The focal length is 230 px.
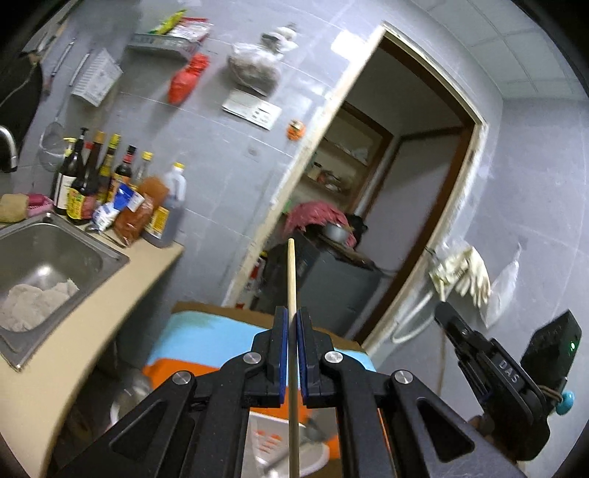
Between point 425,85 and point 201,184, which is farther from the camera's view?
point 425,85

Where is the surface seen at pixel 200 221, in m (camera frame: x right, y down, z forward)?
(-0.297, -0.115, 0.696)

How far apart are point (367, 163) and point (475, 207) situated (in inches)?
51.58

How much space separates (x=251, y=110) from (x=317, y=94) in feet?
0.747

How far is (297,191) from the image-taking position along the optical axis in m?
2.041

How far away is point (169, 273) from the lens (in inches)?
28.79

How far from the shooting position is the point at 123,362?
818mm

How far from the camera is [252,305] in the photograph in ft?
6.054

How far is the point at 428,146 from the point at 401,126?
52.6cm

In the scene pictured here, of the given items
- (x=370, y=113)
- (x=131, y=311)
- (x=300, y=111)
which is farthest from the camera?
(x=370, y=113)

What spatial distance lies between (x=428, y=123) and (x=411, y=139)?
0.289 m

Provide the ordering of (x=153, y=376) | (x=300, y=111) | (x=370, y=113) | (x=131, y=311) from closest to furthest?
(x=153, y=376) < (x=131, y=311) < (x=300, y=111) < (x=370, y=113)

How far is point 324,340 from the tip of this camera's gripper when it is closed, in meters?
0.040

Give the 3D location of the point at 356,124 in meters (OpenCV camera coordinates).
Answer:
(0.628, -1.273, 1.855)

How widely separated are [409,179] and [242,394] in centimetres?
180.9

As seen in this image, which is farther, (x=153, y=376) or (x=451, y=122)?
(x=451, y=122)

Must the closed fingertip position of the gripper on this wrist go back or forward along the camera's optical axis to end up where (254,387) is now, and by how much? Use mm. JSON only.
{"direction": "back", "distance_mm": 62}

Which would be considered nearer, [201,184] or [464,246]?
[201,184]

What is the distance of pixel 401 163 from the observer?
5.435ft

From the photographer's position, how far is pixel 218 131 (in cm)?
60.8

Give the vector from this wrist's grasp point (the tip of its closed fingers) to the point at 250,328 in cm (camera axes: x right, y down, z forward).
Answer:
(-8.8, 12.4, 34.8)

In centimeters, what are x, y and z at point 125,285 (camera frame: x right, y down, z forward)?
(-35.0, 6.2, 38.5)

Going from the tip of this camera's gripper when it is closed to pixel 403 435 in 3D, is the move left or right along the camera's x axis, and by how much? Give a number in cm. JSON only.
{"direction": "right", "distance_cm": 3.4}

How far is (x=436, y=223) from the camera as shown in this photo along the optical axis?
0.910 m

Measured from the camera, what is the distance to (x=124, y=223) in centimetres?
50.7

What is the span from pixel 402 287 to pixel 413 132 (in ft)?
4.989

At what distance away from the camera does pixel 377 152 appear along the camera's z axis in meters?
1.887
